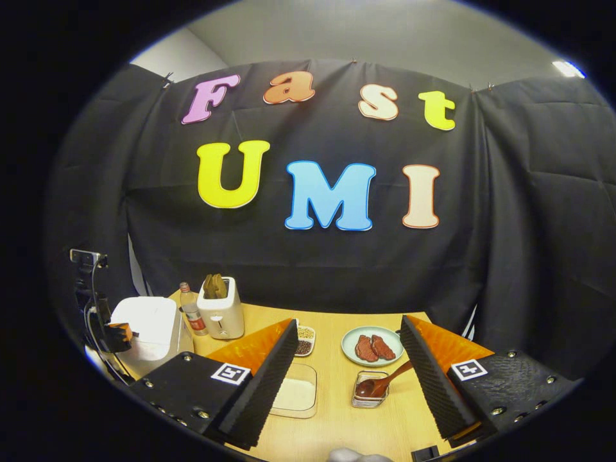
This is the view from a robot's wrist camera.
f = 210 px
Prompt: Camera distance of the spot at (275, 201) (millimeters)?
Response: 804

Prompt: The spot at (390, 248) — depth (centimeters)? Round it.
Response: 81

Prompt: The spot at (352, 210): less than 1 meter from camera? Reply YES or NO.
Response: YES

